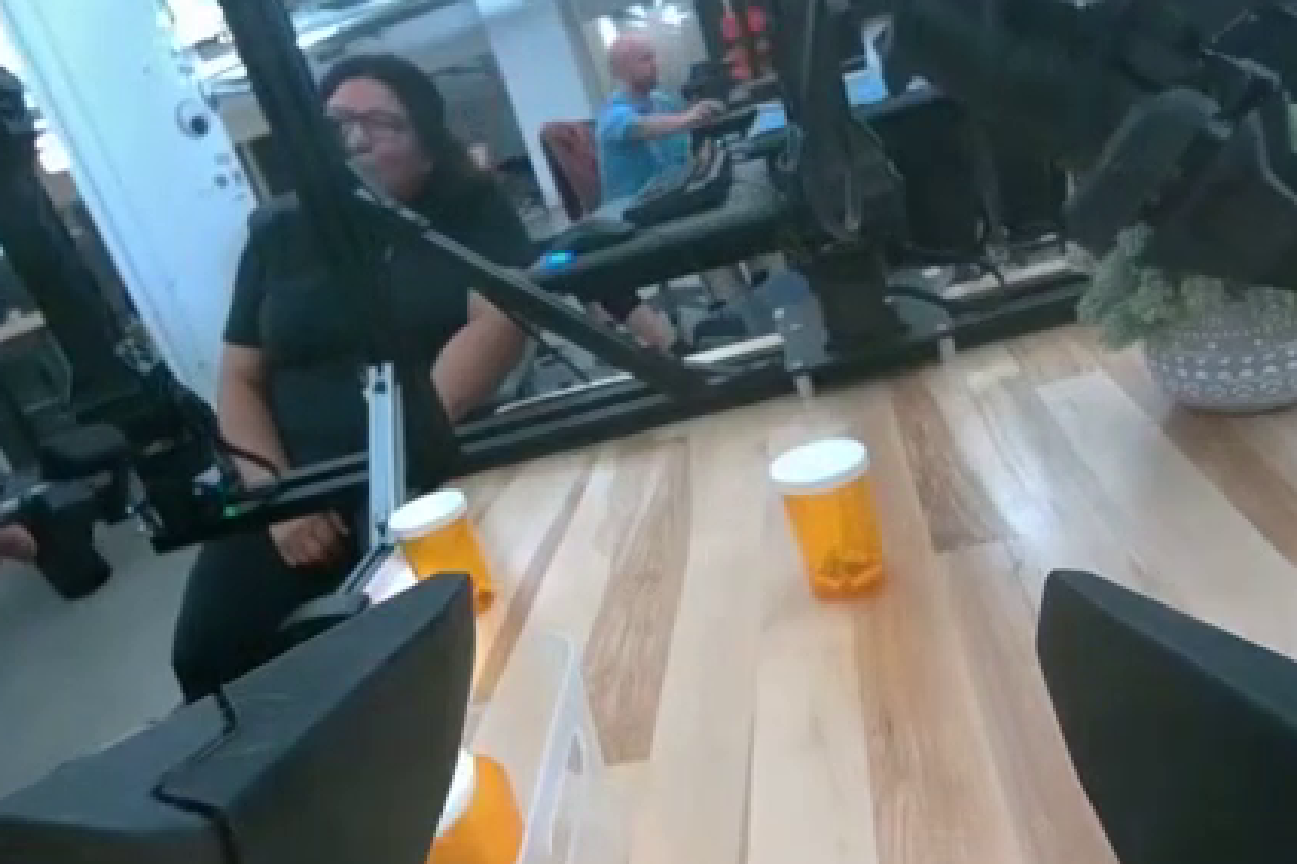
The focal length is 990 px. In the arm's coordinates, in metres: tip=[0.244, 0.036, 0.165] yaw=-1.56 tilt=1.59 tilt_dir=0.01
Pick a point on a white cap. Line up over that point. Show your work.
White cap: pixel (822, 465)
Going straight down, the gripper lands: below the image
Offset right in the image ≈ 0.029 m
Offset up in the image ≈ 0.325 m
Image right, in the arm's axes = (cos(yaw), sin(yaw)) = (cos(-1.56), sin(-1.56)) = (0.011, -1.000)
Image up, in the arm's axes = (-sin(yaw), cos(yaw)) = (1.000, 0.011)
Move = offset right × image right + offset up × image up = 0.029 × (0.011, -1.000) + 0.325 × (1.000, 0.011) = (0.325, -0.025) m
New position = tip + move = (0.244, 0.036) + (0.325, -0.025) = (0.569, 0.011) m
Distance to move = √(0.325² + (-0.025)²) = 0.326 m
Lined up already (within 0.02 m)? 0.326 ≥ 0.02, so no
